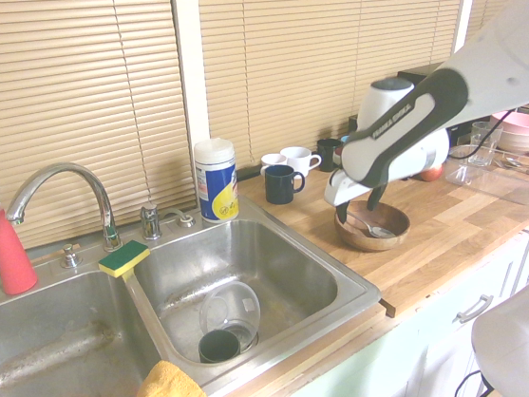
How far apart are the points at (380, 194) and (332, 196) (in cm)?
16.1
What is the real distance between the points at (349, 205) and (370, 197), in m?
0.093
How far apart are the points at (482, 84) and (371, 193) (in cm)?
46.8
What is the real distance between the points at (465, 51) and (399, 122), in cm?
11.6
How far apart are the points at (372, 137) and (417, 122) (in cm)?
8.1
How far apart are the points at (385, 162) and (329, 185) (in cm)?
21.4
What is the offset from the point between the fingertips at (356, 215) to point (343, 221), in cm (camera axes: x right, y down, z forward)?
-4.1, 1.2, -3.0
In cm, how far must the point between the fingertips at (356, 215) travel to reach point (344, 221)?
5.3
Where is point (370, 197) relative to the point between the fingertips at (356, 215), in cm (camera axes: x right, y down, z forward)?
3.1, -4.3, -0.7
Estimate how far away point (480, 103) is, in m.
0.450
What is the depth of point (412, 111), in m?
0.506
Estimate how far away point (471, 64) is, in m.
0.447
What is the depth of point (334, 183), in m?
0.762
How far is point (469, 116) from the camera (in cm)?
46.7
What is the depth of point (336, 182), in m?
0.757
